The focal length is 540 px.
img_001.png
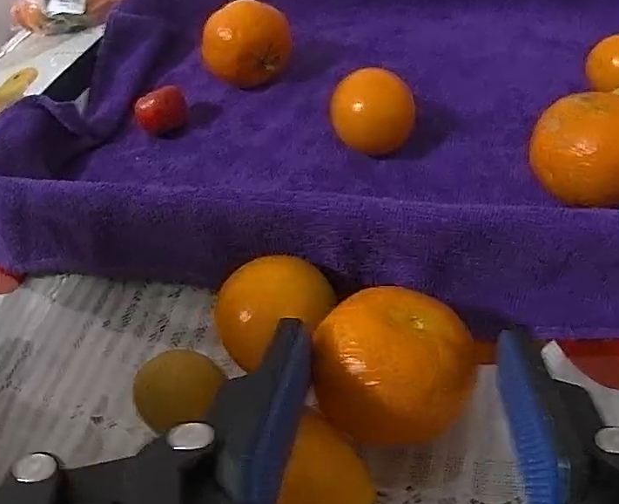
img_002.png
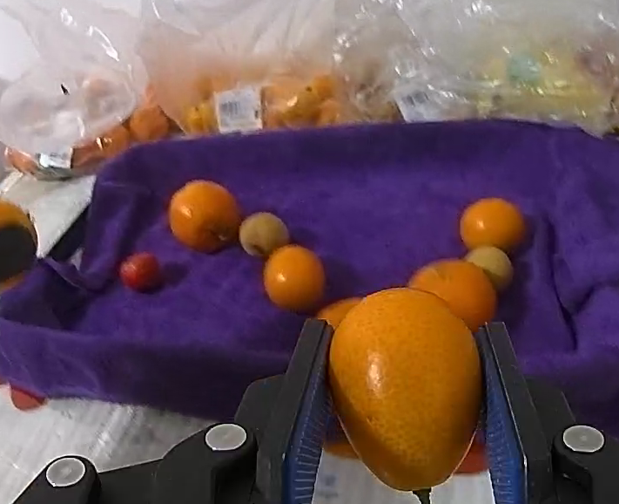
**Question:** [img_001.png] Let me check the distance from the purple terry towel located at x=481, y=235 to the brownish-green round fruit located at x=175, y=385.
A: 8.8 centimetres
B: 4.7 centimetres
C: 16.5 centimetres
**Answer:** A

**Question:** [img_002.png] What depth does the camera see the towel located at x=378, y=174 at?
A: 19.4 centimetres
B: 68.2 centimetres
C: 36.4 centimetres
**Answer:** C

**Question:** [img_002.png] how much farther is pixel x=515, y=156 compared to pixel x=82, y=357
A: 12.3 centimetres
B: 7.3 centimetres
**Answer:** B

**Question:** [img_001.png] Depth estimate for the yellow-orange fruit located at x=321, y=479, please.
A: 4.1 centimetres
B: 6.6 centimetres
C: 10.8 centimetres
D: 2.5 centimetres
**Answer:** C

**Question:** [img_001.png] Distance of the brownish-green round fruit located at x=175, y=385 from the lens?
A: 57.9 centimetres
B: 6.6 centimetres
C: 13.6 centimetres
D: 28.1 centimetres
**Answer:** C

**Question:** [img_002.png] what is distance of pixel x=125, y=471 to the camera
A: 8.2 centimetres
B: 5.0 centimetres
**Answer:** A

